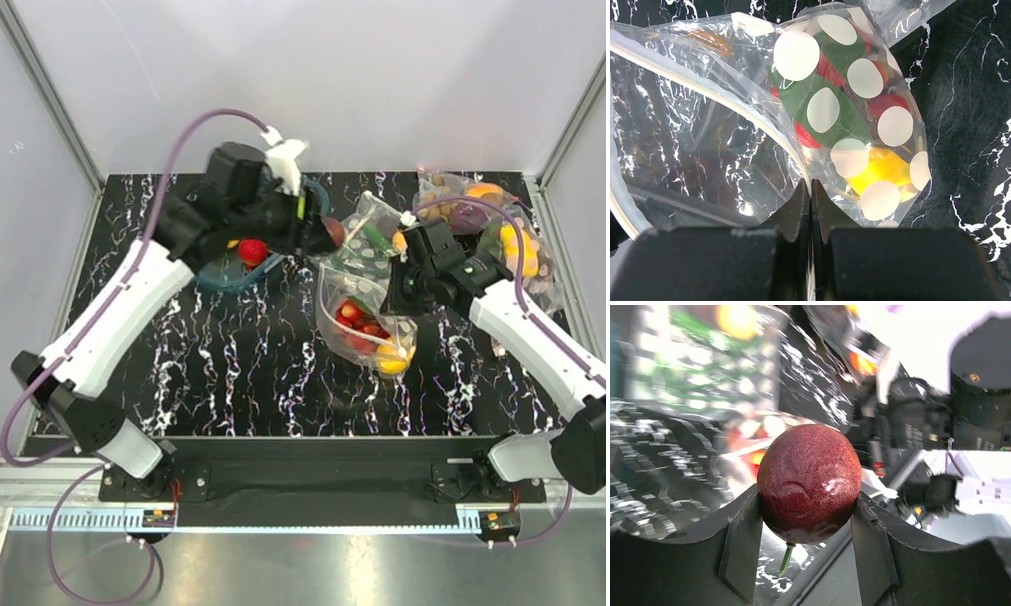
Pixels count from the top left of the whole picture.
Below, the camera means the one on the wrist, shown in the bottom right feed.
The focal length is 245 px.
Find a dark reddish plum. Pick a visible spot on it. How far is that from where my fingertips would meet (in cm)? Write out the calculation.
Where the fingertips would meet: at (808, 489), depth ≈ 14.9 cm
Dark reddish plum: at (809, 483), depth ≈ 10.7 cm
Forward = object depth − fingertip depth = 10.7 − 14.9 = -4.2 cm
Right of the fingertips ≈ 0.1 cm
Down from the fingertips ≈ -0.8 cm
Distance = √(forward² + right² + down²) = √((-4.2)² + 0.1² + (-0.8)²) = 4.3 cm
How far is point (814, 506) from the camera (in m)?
0.107
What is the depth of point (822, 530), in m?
0.113
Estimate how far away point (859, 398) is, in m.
0.243
